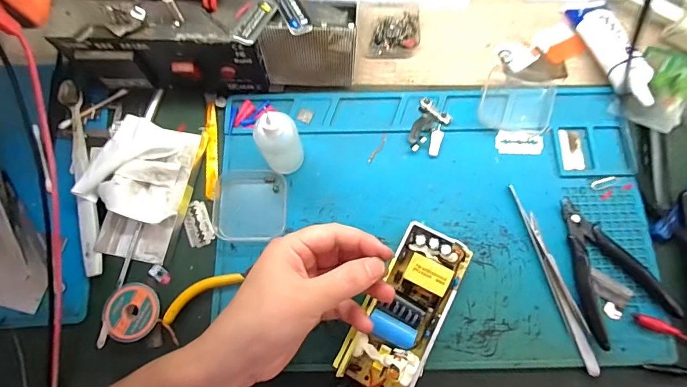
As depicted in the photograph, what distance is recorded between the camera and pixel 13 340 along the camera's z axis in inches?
13.01

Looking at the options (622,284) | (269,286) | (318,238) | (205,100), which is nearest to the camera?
(269,286)

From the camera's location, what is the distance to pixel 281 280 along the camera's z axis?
0.259m

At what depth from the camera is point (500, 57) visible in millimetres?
406

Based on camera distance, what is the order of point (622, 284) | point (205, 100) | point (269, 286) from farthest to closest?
point (205, 100)
point (622, 284)
point (269, 286)

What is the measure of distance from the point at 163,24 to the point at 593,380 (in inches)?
17.36

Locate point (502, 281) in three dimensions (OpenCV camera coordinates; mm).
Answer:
(136, 75, 344)

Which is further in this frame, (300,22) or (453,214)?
(453,214)

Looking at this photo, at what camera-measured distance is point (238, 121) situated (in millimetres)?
385

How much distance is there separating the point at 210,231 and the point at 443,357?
226mm

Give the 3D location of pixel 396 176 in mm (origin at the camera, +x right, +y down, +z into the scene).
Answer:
(49, -16, 372)

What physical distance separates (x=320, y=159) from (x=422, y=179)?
0.096 m

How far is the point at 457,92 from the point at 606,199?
165mm

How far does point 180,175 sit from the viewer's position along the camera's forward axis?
36.5 centimetres

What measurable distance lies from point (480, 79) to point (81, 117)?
1.270ft

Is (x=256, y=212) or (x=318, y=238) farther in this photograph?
(x=256, y=212)

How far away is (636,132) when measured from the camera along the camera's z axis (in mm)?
372

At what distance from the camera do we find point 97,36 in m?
0.321

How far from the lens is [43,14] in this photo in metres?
0.258

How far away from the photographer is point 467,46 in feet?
1.348

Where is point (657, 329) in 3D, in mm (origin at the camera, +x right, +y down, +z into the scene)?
(254, 110, 324)
